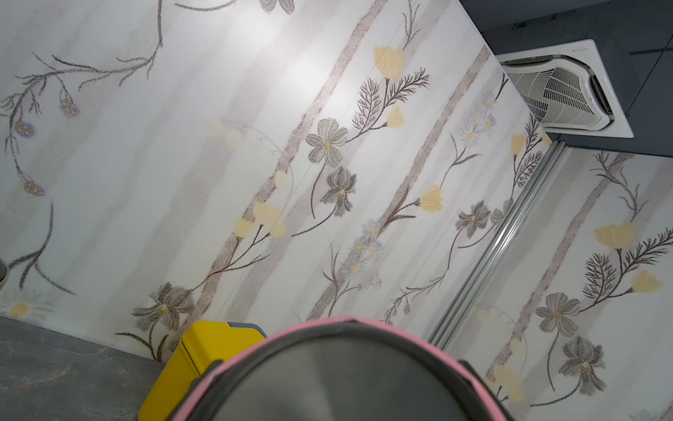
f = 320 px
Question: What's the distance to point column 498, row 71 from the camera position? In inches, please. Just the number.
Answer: 31.7

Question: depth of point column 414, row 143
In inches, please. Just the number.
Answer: 29.6

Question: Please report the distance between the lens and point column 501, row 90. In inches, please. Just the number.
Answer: 32.3

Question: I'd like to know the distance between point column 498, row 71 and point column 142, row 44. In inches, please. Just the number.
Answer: 31.3

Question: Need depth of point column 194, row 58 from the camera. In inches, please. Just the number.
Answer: 20.4

